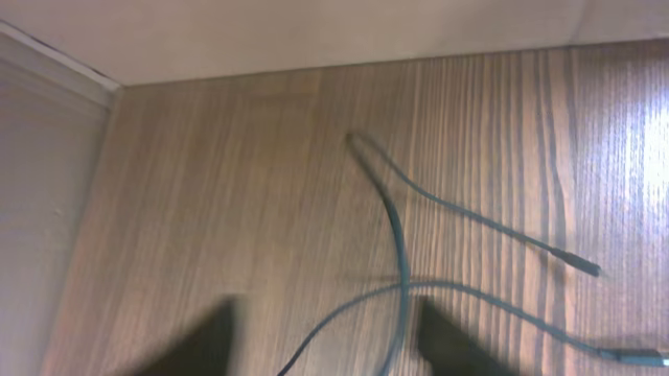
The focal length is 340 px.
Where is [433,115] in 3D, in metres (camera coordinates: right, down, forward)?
(0.110, -0.077, 0.363)

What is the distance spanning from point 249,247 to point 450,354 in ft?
1.191

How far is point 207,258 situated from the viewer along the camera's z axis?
429mm

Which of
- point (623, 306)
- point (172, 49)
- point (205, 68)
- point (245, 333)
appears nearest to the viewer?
point (623, 306)

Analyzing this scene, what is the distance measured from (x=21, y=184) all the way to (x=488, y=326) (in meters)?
0.625

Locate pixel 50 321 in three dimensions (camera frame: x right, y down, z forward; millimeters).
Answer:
(-427, 204, 511)

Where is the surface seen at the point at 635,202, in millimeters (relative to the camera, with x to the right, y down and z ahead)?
(256, 12, 282)

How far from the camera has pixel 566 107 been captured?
31.8 centimetres

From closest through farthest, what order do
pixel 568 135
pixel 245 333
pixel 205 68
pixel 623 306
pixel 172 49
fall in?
pixel 623 306
pixel 568 135
pixel 245 333
pixel 172 49
pixel 205 68

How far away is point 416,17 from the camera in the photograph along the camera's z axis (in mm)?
323

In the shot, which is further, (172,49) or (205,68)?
(205,68)

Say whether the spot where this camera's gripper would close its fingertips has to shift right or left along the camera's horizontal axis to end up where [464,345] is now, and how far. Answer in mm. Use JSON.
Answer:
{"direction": "right", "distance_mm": 26}

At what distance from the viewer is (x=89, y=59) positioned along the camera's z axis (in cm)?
49.9

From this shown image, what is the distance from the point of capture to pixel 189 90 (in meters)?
0.515

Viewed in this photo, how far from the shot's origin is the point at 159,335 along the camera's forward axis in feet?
1.408

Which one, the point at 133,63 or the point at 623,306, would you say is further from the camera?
the point at 133,63

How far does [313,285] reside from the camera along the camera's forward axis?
0.368 metres

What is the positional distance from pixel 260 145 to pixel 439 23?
0.249m

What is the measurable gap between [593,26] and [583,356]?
0.283 metres

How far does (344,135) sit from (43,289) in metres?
0.518

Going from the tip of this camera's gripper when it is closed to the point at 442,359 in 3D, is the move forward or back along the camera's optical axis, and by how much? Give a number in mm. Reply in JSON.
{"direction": "back", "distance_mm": 20}

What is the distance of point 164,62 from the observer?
1.558ft

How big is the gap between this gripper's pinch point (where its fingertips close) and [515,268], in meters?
0.269

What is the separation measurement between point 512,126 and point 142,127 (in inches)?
20.48

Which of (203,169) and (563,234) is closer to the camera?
(563,234)

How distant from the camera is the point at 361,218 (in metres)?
0.366

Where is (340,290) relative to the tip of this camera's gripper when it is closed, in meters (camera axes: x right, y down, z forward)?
(0.010, 0.074, 0.261)
